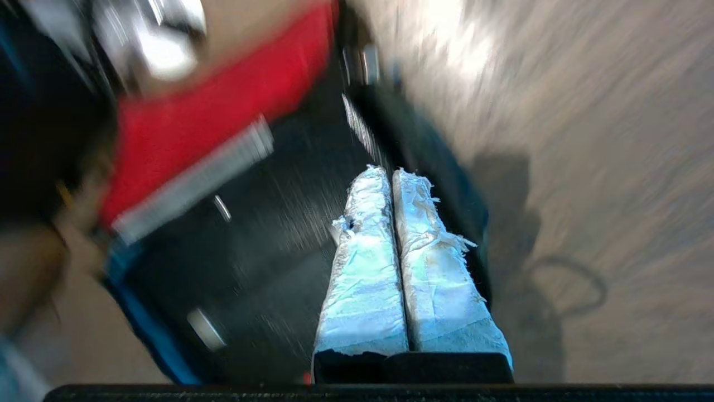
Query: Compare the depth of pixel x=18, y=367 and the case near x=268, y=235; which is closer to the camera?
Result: The case near x=268, y=235
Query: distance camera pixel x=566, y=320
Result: 374 mm
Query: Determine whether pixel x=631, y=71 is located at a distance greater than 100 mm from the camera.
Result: Yes
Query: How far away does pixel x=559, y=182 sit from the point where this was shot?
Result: 341 mm
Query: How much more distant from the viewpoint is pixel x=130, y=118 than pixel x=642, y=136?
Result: 99 mm
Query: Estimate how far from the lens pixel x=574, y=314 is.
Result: 370 mm
